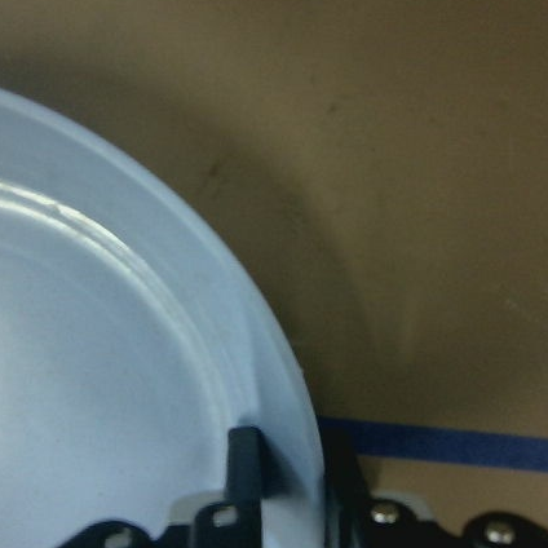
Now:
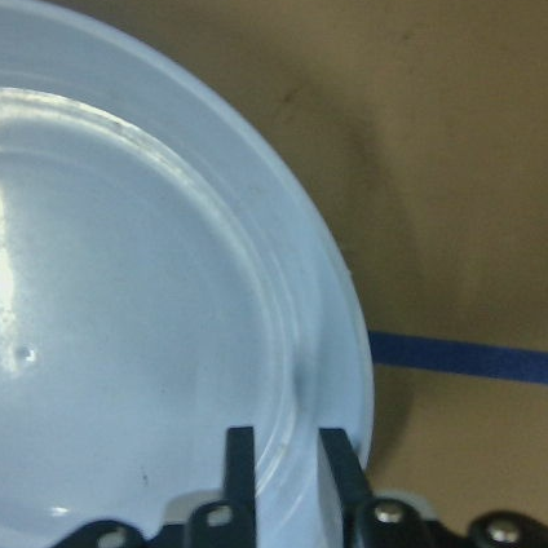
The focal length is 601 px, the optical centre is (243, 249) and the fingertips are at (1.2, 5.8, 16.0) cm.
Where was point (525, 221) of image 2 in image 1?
[462, 296]
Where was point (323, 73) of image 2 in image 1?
[250, 145]
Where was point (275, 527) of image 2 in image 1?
out of view
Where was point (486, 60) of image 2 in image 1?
[415, 132]
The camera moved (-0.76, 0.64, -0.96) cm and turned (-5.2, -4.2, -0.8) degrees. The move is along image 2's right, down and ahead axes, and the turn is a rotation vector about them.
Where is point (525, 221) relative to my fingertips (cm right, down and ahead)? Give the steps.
In image 1: (462, 296)
Lens distortion: small
With the camera's turn undone = (462, 296) rotated by (5.2, 4.2, 0.8) degrees = (512, 245)
Disparity in y = 245 - 221 = 24 px
Pixels from centre = 245 - 249 = -4 px
Depth = (focal length * move down - pixels from centre * move ahead) / disparity = (601 * 0.64 - (-4) * (-0.96)) / 24 = (384.64 - 3.84) / 24 = 380.8 / 24 = 15.9 cm
Right of the camera = (x - centre x) * depth / focal length = (525 - 243) * 15.9 / 601 = 7.5 cm
Down from the camera = (y - centre y) * depth / focal length = (221 - 249) * 15.9 / 601 = -0.7 cm
From the fingertips = (right, down, depth) - fingertips = (7.5, -0.7, 15.9) - (1.2, 5.8, 16.0) = (6.3, -6.5, -0.1) cm
Would closing now pinch that exact spot? no
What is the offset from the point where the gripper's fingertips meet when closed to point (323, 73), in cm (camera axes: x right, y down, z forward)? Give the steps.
In image 1: (250, 145)
Lens distortion: small
With the camera's turn undone = (250, 145) rotated by (5.2, 4.2, 0.8) degrees = (297, 88)
Disparity in x = 297 - 323 = -26 px
Pixels from centre = 297 - 243 = 54 px
Depth = (focal length * move right - pixels from centre * move ahead) / disparity = (601 * (-0.76) - 54 * (-0.96)) / (-26) = (-456.76 - (-51.84)) / (-26) = -404.92 / (-26) = 15.6 cm
Right of the camera = (x - centre x) * depth / focal length = (323 - 243) * 15.6 / 601 = 2.1 cm
Down from the camera = (y - centre y) * depth / focal length = (73 - 249) * 15.6 / 601 = -4.6 cm
From the fingertips = (right, down, depth) - fingertips = (2.1, -4.6, 15.6) - (1.2, 5.8, 16.0) = (0.9, -10.4, -0.4) cm
Would closing now pinch that exact spot? no
